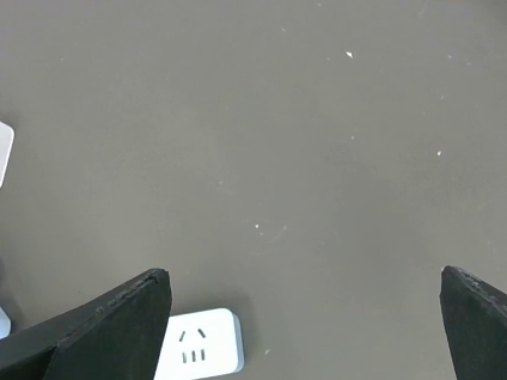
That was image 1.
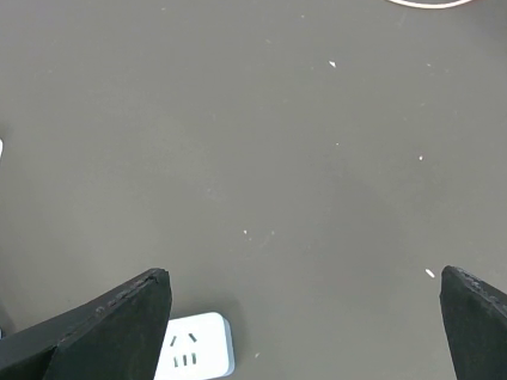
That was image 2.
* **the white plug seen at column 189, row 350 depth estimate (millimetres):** 318
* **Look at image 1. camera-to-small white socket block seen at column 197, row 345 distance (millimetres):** 315
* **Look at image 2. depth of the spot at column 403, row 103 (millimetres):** 369
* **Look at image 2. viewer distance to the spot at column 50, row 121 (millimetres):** 414
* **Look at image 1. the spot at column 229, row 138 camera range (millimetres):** 377
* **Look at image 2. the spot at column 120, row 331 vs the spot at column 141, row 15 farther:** spot at column 141, row 15
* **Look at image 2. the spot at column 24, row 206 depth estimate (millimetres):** 398
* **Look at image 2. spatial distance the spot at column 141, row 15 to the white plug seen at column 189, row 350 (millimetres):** 289
